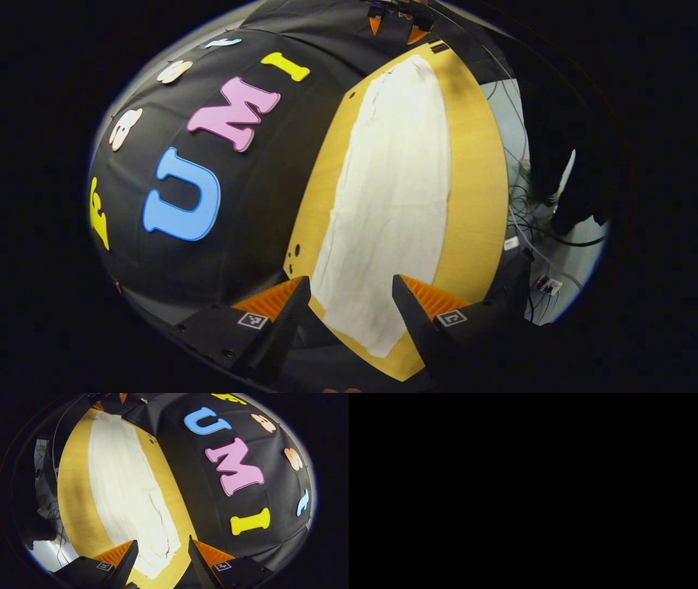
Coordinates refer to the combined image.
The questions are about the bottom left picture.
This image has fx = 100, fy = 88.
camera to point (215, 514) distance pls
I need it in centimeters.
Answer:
Maybe 66.9cm.
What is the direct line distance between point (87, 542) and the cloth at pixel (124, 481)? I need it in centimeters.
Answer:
Around 25.5cm.
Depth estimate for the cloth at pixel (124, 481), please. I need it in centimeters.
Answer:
The camera is 32.7cm from the cloth at pixel (124, 481).
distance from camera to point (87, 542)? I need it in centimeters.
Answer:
Somewhere near 13.2cm.
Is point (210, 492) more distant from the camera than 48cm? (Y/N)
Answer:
Y.
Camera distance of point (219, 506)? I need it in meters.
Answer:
It's roughly 0.655m from the lens.
